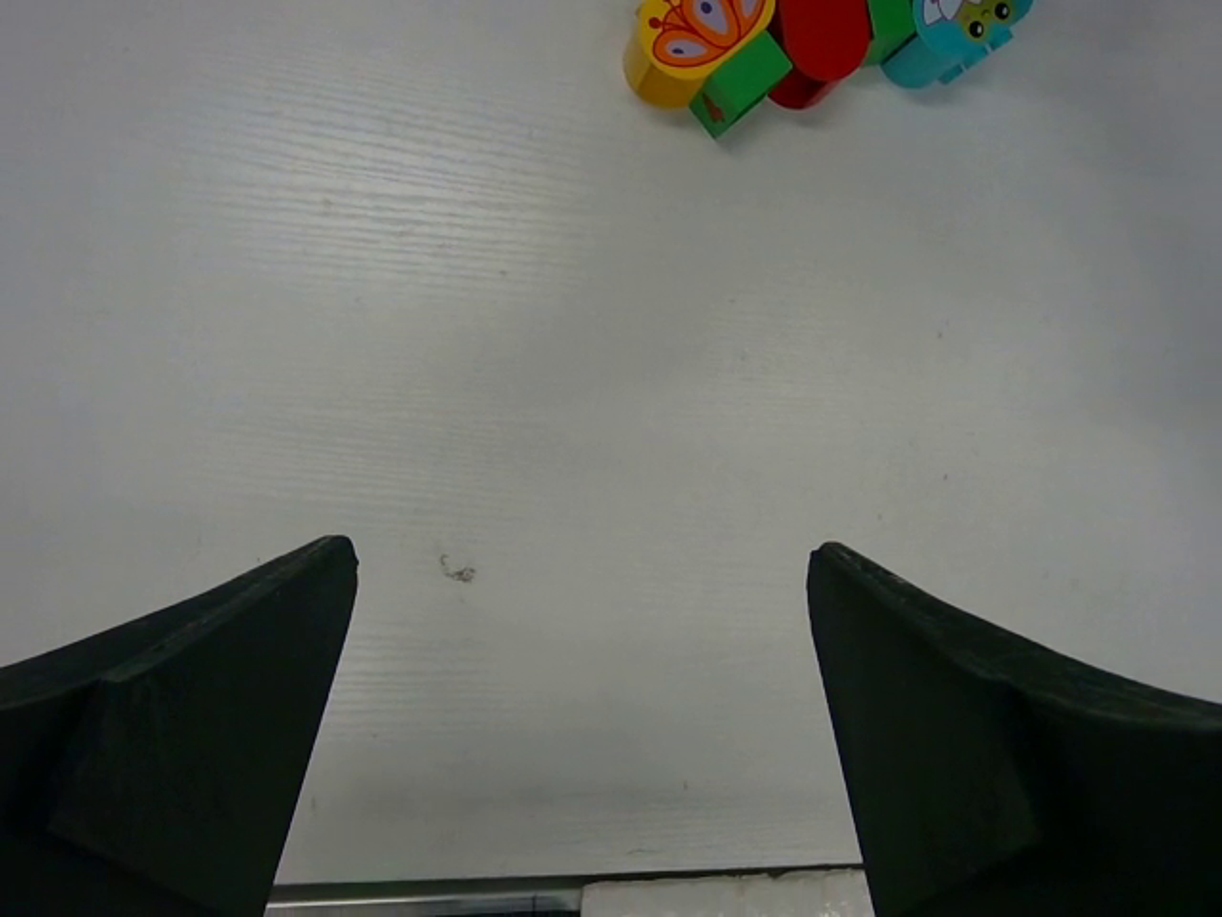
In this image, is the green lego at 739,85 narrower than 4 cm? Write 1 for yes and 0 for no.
1
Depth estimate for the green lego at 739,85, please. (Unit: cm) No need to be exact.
30 cm.
